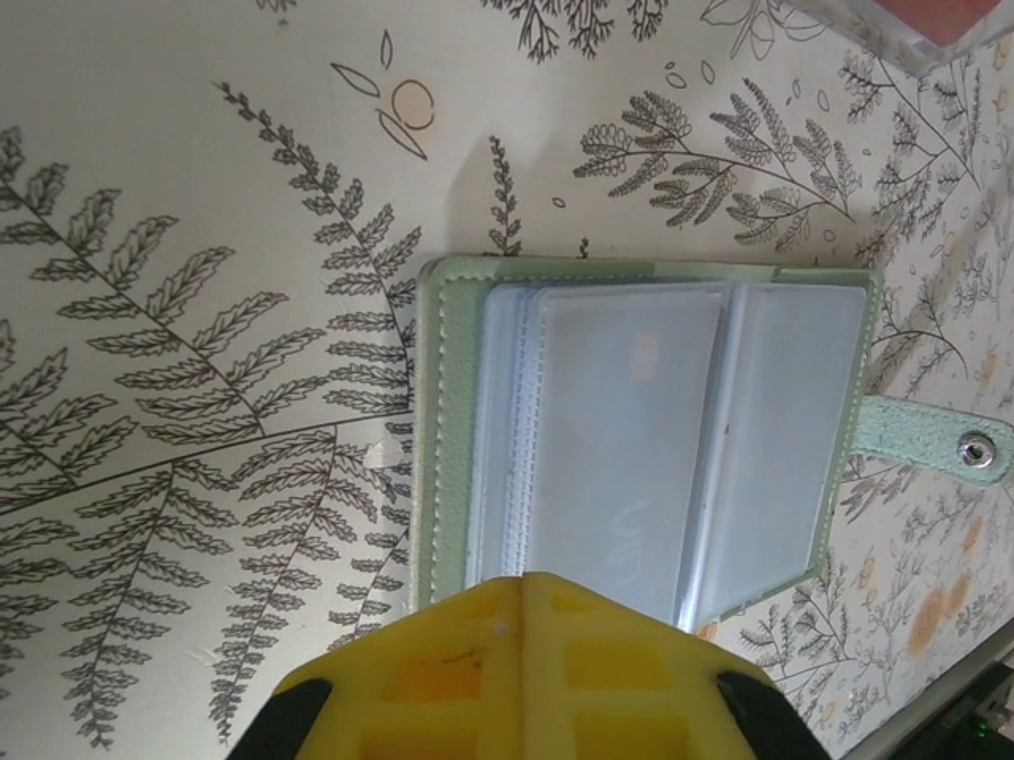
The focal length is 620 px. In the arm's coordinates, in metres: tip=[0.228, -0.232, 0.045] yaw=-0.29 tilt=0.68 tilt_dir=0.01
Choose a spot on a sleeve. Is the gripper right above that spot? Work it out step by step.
Sleeve: at (626, 429)
Spot straight below the gripper: (446, 546)
Error right in the image ≈ 0.042 m
Error up in the image ≈ 0.014 m
Image right, in the arm's axes = (cos(yaw), sin(yaw)) = (cos(-0.29), sin(-0.29)) = (0.958, -0.286)
Image up, in the arm's axes = (-sin(yaw), cos(yaw)) = (0.286, 0.958)
Move = error right × image right + error up × image up = 0.042 × (0.958, -0.286) + 0.014 × (0.286, 0.958) = (0.044, 0.001) m
Target = tip + move = (0.228, -0.232) + (0.044, 0.001) = (0.272, -0.231) m
Distance to move = √(0.044² + 0.001²) = 0.044 m
Lined up (within 0.02 m)? 0.044 ≥ 0.02, so no
